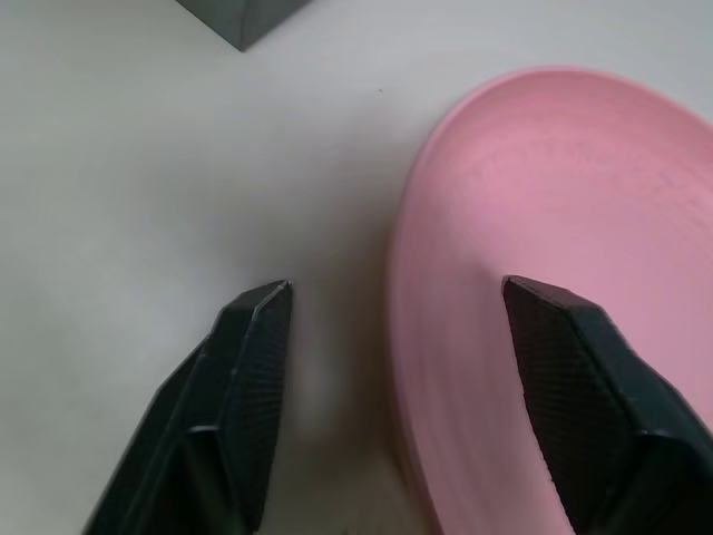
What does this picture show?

Two black gripper fingers are positioned either side of the rim of a pink dish on a pale surface, with the corner of a dark grey object at the top.

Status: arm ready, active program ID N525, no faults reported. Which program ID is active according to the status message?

N525

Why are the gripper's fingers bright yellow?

They aren't yellow; the gripper's fingers are black.

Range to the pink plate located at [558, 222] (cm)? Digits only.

14.5

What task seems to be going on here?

The gripper seems to be about to grasp or release a pink dish by its rim.

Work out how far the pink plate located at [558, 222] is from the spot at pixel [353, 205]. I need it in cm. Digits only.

7.2

